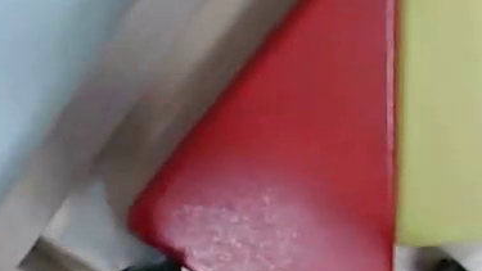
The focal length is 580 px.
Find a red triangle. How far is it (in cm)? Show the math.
Pixel: (273, 201)
Edges: (181, 144), (392, 147)
Size in the image = sqrt((392 - 181)**2 + (147 - 144)**2) = 211 px
Physical size ~ 4.3 cm
Distance from the camera = focal length * physical size / size in the image = 580 * 4.3 / 211 = 11.8 cm
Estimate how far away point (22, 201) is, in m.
0.13
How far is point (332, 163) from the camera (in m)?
0.12
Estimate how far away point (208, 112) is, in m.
0.12
